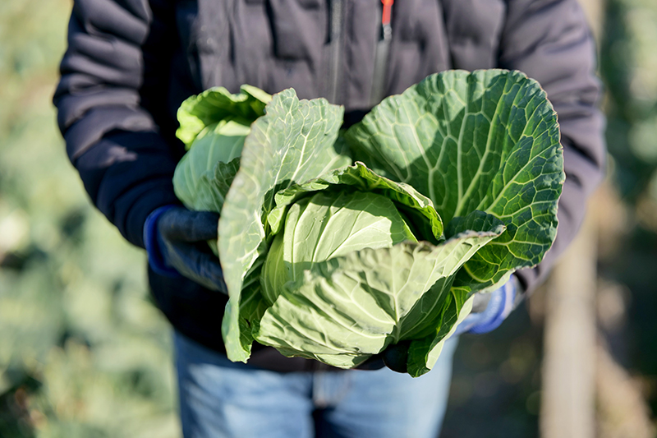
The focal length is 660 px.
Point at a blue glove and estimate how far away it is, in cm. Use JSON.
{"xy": [184, 245], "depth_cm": 75.7}
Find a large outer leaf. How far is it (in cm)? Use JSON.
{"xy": [255, 190], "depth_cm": 62.4}
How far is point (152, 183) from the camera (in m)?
0.88
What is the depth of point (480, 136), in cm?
77.1
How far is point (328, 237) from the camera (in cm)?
72.5
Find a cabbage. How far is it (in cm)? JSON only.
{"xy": [371, 211], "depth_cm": 74.4}
